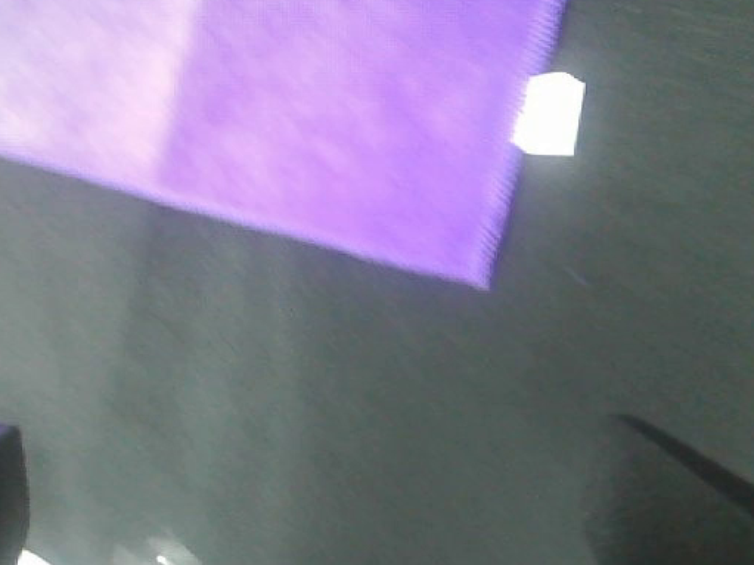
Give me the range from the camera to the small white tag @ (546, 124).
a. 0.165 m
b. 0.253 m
b.
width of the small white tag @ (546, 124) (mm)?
19 mm.
